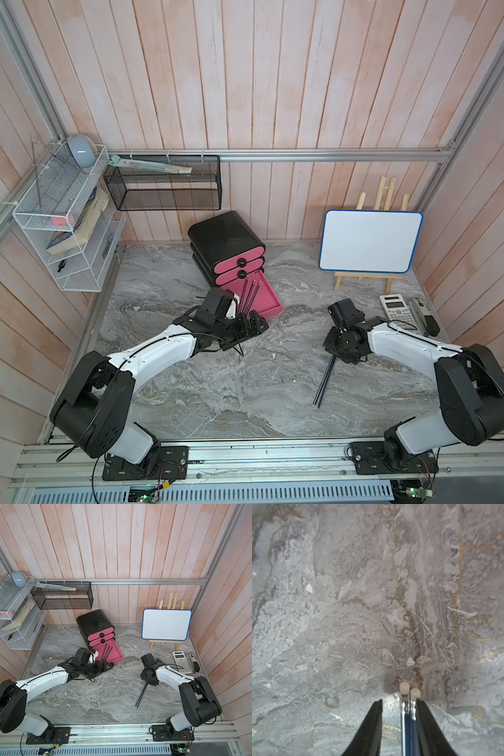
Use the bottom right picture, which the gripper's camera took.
How far off is pixel (304, 587) from whoever took this picture?

109 mm.

How far off is the table at (293, 613) from whoever took this picture?

117 mm.

How far off is pixel (342, 705) from whoever took this picture?

121 mm.

How far off is pixel (378, 691) from whoever took this picture?

108 mm.

How far off is pixel (443, 657) from whoever took this picture?

87 mm.

